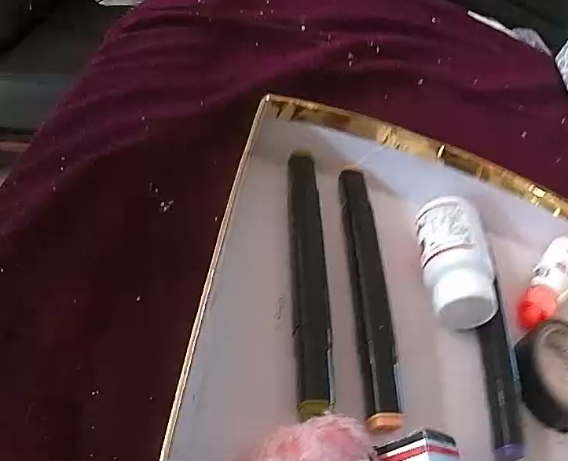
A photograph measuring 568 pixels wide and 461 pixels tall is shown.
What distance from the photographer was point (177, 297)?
19.7 cm

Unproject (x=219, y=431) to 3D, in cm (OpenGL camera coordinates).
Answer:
(-2.3, -7.2, -16.3)

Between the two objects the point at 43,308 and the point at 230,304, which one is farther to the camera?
the point at 230,304

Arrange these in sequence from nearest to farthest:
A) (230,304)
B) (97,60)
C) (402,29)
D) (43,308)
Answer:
(43,308) < (230,304) < (97,60) < (402,29)

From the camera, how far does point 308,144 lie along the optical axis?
257 mm

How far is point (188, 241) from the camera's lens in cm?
21.7

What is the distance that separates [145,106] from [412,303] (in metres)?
0.180

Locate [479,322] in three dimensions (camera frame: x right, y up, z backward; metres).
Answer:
(0.094, -0.040, -0.217)

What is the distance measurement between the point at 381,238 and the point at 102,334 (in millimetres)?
144

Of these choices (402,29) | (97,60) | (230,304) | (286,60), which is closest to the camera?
(230,304)

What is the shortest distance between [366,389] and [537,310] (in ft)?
0.377

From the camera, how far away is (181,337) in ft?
0.610

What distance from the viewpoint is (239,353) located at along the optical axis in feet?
0.609

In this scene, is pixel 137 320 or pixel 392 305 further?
pixel 392 305

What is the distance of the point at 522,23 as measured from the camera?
1258 mm

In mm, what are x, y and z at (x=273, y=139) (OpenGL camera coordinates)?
(-5, 49, -256)

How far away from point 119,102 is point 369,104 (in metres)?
0.168

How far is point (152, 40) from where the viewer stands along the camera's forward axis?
321 millimetres

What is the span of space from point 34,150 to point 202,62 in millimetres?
130

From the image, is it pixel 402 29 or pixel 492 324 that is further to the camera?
pixel 402 29

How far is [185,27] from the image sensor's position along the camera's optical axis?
340 millimetres

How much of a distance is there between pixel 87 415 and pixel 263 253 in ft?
0.347

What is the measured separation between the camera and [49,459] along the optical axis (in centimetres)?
13.9
